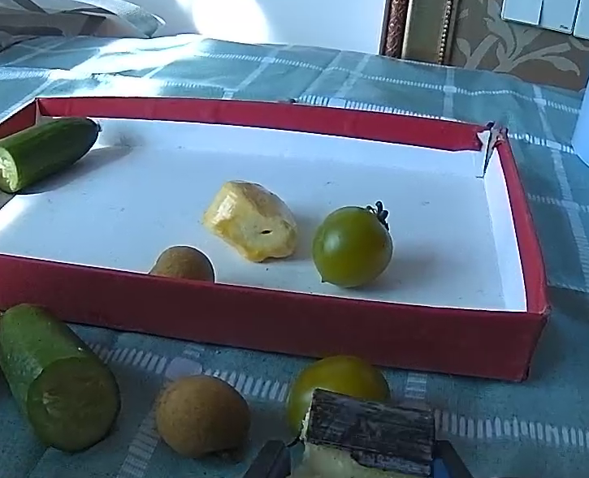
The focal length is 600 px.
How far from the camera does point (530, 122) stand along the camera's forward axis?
49.5 cm

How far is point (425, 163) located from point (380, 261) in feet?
0.43

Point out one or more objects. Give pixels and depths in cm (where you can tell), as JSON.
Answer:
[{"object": "yellow fruit chunk", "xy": [253, 221], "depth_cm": 28.3}, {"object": "small brown fruit", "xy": [184, 264], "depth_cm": 24.8}, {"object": "red tray", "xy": [217, 306], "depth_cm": 22.7}, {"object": "green tomato", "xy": [339, 379]}]

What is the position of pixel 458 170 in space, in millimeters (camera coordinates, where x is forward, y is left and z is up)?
(376, -103, 45)

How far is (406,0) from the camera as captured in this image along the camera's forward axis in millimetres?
656

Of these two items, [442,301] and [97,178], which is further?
[97,178]

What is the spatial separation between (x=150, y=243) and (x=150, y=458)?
13.1cm

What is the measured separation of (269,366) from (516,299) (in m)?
0.12

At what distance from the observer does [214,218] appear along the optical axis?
292 millimetres

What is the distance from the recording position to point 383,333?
22.1 centimetres

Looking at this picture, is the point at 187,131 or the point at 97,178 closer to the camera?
the point at 97,178

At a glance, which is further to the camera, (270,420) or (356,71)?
(356,71)

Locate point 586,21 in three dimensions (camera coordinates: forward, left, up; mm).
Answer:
(621, -331, 265)

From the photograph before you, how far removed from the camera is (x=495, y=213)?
33.1 centimetres

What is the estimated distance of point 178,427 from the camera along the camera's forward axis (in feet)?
0.61

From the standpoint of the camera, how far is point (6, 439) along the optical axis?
0.651 feet

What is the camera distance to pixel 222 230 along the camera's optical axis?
0.29m

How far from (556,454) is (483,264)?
118 millimetres
